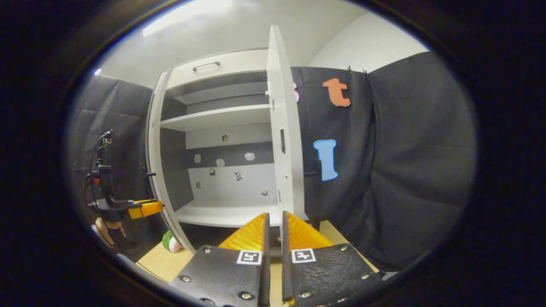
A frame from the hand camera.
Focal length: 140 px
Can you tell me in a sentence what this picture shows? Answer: A fisheye view from a gripper shows an open white cabinet with shelves, standing in front of dark curtains.
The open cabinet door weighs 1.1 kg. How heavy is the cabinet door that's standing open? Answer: 1.1 kg
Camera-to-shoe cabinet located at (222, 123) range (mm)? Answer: 486mm
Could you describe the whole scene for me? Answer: A white cabinet with an open door and shelves inside stands among black curtains, with a red-orange letter t and a blue letter-like shape on the dark fabric to its right. Two gripper fingers with orange parts and black-and-white markers reach in from the bottom, and another black and orange device is on the left. A bright light shines on the ceiling above.
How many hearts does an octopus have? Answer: Three
